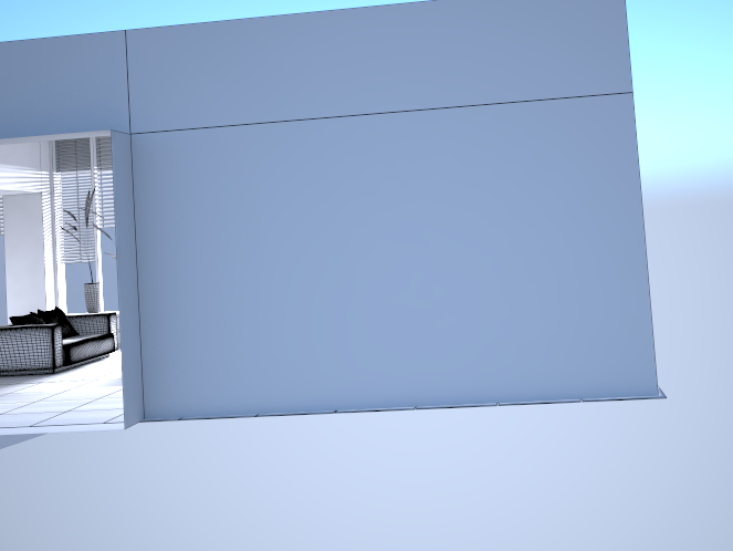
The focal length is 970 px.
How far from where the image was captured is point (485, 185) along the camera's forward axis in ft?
23.8

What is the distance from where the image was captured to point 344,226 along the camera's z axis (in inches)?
293

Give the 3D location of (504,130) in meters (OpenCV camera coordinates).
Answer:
(1.04, -1.08, 7.20)

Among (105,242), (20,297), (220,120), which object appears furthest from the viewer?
(105,242)

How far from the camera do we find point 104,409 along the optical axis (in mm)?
8419

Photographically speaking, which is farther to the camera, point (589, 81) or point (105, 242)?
point (105, 242)

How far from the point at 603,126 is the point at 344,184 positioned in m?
2.00

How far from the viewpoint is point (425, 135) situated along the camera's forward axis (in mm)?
7309

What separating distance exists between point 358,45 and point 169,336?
269cm

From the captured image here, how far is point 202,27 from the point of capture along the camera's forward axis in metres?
7.57

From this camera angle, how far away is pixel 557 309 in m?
7.21

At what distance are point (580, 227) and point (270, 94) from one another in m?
2.58

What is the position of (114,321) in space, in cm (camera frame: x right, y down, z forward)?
(-316, 56, 1255)

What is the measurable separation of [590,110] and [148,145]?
344 cm

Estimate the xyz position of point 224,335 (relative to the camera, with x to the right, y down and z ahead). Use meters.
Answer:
(-1.08, 0.46, 7.66)

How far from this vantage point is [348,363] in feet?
24.6

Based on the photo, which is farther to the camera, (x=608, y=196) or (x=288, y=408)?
(x=288, y=408)

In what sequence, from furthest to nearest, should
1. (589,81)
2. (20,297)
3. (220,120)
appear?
(20,297) > (220,120) > (589,81)

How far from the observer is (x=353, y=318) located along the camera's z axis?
7481 millimetres

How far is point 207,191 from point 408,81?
179 cm

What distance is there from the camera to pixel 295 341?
24.8ft

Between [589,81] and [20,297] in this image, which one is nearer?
[589,81]

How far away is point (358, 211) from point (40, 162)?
8.29 meters
